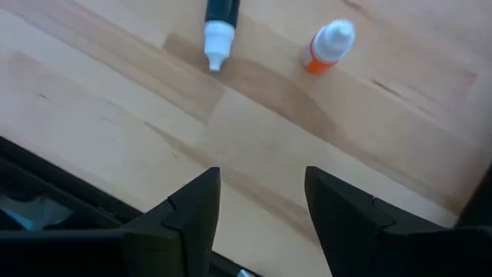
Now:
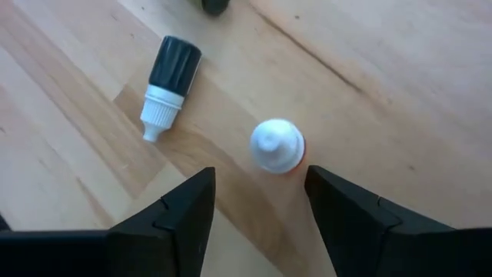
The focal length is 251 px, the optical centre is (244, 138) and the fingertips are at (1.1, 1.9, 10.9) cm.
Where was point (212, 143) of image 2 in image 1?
[261, 65]
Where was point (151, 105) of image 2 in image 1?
[213, 39]
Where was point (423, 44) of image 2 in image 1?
out of view
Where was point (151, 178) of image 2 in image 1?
[215, 104]
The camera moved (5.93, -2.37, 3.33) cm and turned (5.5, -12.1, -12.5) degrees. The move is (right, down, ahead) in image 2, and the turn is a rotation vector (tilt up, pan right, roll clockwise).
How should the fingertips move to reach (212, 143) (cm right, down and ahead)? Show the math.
Match in image 1: (261, 65)
Lens distortion: small
Without the rotation = (261, 65) rotated by (-5.5, 12.1, 12.5) degrees = (328, 99)
Disparity in x = 328 − 212 = 116 px
Pixels from centre = 328 − 244 = 84 px
Depth = (focal length × move right − pixels from centre × move ahead) ÷ disparity = (251 × 5.93 − 84 × 3.33) ÷ 116 = (1488.43 − 279.72) ÷ 116 = 1208.71 ÷ 116 = 10.4 cm
Right of the camera = (x − centre x) × depth ÷ focal length = (212 − 244) × 10.4 ÷ 251 = -1.3 cm
Down from the camera = (y − centre y) × depth ÷ focal length = (143 − 138) × 10.4 ÷ 251 = 0.2 cm
From the fingertips = (right, down, depth) − fingertips = (-1.3, 0.2, 10.4) − (1.1, 1.9, 10.9) = (-2.4, -1.7, -0.5) cm
Would the fingertips close on that exact spot? maybe
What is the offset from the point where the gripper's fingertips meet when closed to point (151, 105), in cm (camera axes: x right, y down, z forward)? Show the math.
Match in image 1: (213, 39)
Lens distortion: small
Without the rotation = (213, 39) rotated by (-5.5, 12.1, 12.5) degrees = (285, 67)
Disparity in x = 285 − 151 = 134 px
Pixels from centre = 285 − 244 = 41 px
Depth = (focal length × move right − pixels from centre × move ahead) ÷ disparity = (251 × 5.93 − 41 × 3.33) ÷ 134 = (1488.43 − 136.53) ÷ 134 = 1351.9 ÷ 134 = 10.1 cm
Right of the camera = (x − centre x) × depth ÷ focal length = (151 − 244) × 10.1 ÷ 251 = -3.7 cm
Down from the camera = (y − centre y) × depth ÷ focal length = (105 − 138) × 10.1 ÷ 251 = -1.3 cm
From the fingertips = (right, down, depth) − fingertips = (-3.7, -1.3, 10.1) − (1.1, 1.9, 10.9) = (-4.8, -3.2, -0.8) cm
Would the fingertips close on that exact spot? no
